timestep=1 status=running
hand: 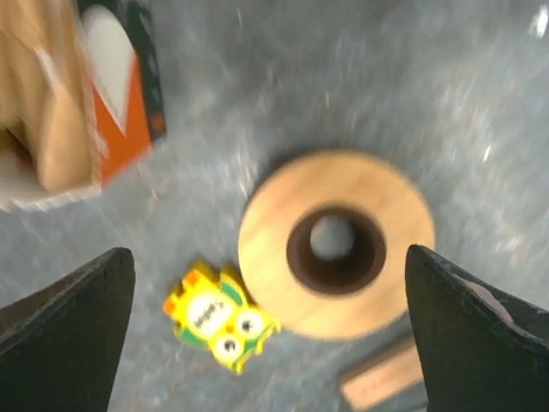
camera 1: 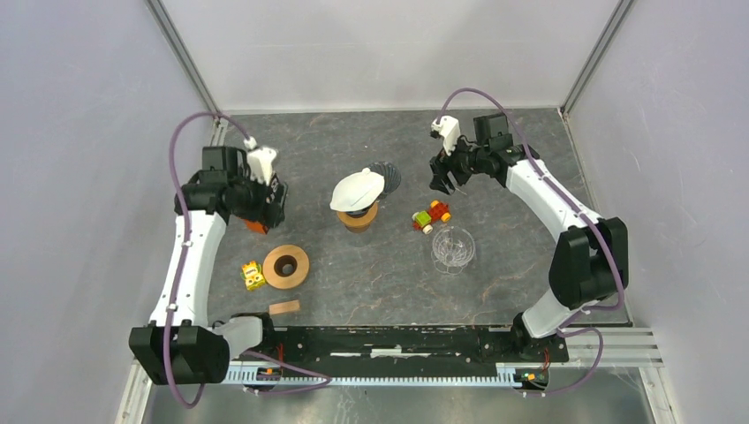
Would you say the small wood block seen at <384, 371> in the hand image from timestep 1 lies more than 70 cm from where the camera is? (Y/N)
N
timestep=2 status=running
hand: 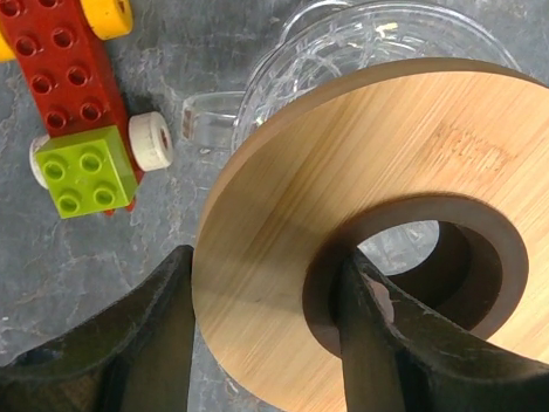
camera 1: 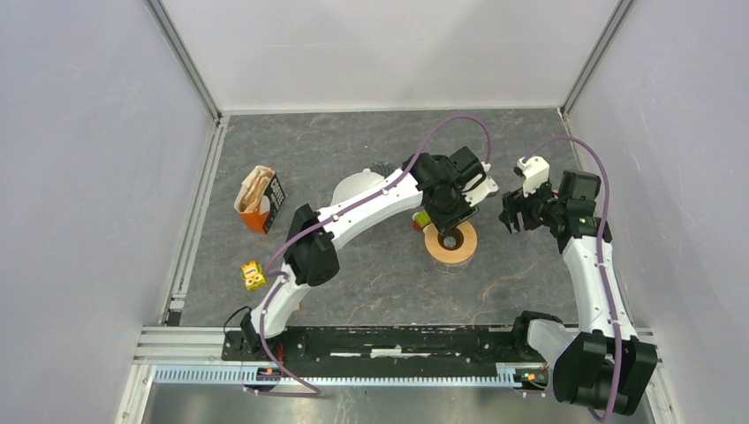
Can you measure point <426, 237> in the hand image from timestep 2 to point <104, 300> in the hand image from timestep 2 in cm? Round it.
19 cm
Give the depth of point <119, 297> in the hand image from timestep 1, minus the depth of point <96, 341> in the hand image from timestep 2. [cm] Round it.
5 cm
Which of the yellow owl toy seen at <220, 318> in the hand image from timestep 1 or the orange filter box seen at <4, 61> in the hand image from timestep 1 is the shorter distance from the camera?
the orange filter box
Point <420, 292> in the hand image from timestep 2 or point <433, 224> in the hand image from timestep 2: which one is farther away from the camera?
point <433, 224> in the hand image from timestep 2
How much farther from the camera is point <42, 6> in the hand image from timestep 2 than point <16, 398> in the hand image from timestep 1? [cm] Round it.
11 cm
